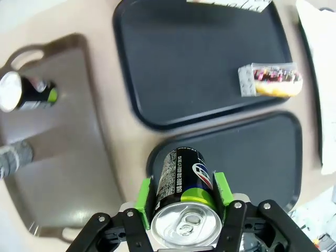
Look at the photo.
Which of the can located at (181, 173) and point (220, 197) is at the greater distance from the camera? The can located at (181, 173)
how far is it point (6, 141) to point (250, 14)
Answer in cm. 58.9 centimeters
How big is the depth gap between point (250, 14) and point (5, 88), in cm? 12.5 centimeters
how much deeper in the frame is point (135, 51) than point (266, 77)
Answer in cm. 4.9 centimeters
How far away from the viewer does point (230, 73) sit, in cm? 33.1 centimeters
